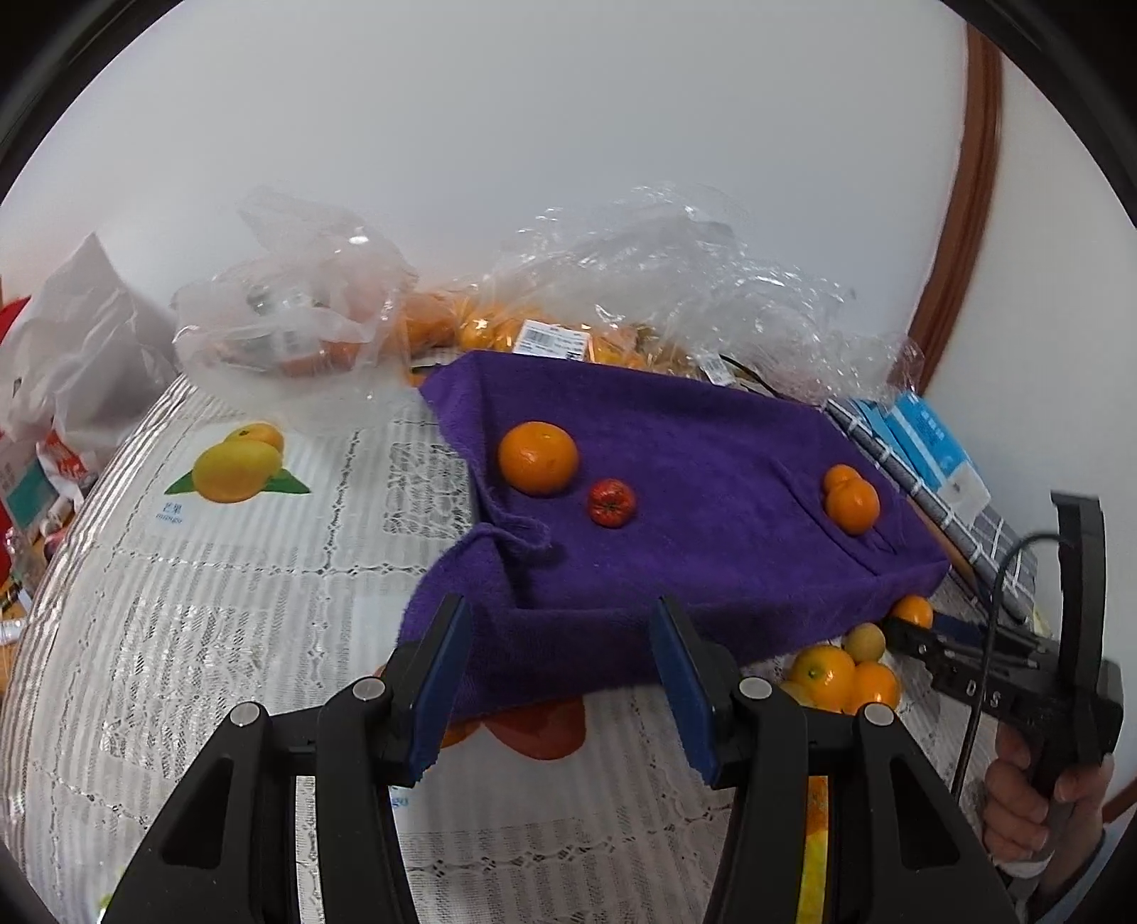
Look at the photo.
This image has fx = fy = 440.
**Question:** How far from the camera would you say the small red fruit near (610, 498) is?
**Answer:** 21.5 cm

**Question:** is the small red fruit near (610, 498) thinner than 1 cm across
Write 1 for yes and 0 for no.
**Answer:** 0

**Question:** Between the large orange near (539, 457) and the purple towel near (732, 531), which is nearer the lens?
**Answer:** the large orange

**Question:** What gripper opening do I need for the large orange near (539, 457)?
**Answer:** 4.1 cm

